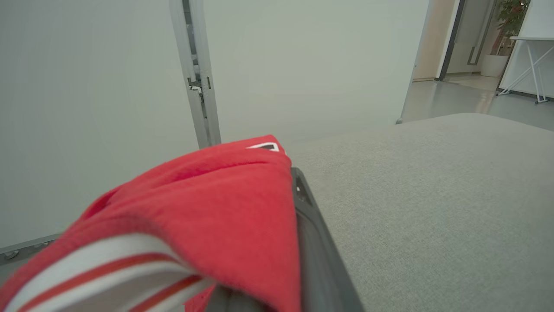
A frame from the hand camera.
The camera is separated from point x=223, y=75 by 64.9 cm.
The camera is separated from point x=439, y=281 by 21.2 cm.
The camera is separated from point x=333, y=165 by 40.8 cm.
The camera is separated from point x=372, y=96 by 93.4 cm.
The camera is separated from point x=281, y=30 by 65.8 cm.
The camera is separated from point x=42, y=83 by 47.9 cm.
